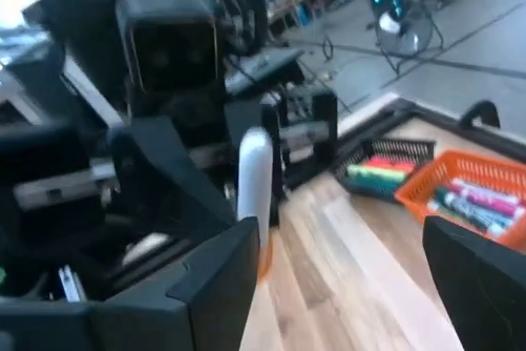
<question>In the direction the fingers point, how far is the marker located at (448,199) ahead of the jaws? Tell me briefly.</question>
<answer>Approximately 29.9 centimetres.</answer>
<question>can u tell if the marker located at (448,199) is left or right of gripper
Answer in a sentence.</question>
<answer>For the marker located at (448,199), it's right.</answer>
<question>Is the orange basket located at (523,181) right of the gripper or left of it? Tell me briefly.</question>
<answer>right</answer>
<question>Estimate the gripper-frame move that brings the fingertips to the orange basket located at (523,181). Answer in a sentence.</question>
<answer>The gripper should go 24.2 centimetres right, 9.9 centimetres down and 27.4 centimetres forward.</answer>
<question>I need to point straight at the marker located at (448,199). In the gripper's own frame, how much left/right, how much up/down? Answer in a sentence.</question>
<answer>In the end effector's frame, pointing the fingers straight at the marker located at (448,199) calls for a shift of 16.8 centimetres right and 13.4 centimetres down.</answer>
